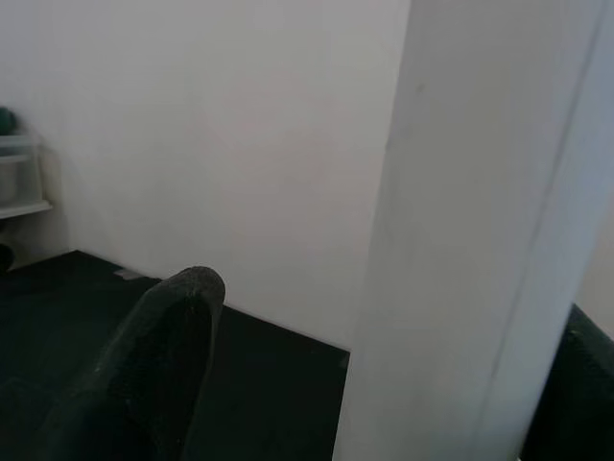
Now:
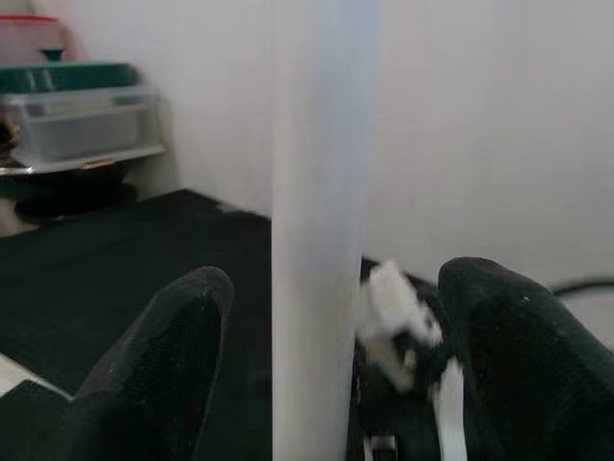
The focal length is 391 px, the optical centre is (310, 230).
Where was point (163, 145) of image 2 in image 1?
[48, 202]
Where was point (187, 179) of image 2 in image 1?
[79, 239]
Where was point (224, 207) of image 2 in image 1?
[125, 273]
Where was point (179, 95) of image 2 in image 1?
[72, 147]
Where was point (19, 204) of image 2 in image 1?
out of view
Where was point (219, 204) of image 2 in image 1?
[119, 268]
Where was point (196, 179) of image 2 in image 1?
[91, 241]
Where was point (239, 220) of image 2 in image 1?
[146, 290]
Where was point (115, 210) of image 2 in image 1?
out of view
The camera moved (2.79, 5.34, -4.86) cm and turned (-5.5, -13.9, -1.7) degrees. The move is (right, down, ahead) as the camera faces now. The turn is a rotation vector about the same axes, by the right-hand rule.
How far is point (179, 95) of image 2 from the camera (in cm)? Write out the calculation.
In image 1: (72, 147)
Lens distortion: small
With the camera's turn undone = (72, 147) rotated by (5.5, 13.9, 1.7) degrees = (186, 113)
Parallax in y = 113 - 95 = 18 px
Pixels from centre = 113 - 230 = -117 px
Depth = (focal length * move down - pixels from centre * move ahead) / parallax = (391 * 5.34 - (-117) * (-4.86)) / 18 = (2087.94 - 568.62) / 18 = 1519.32 / 18 = 84.4 cm
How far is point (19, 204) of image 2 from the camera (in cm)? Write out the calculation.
In image 1: out of view, so can't triangulate
Estimated depth ~ 91.4 cm
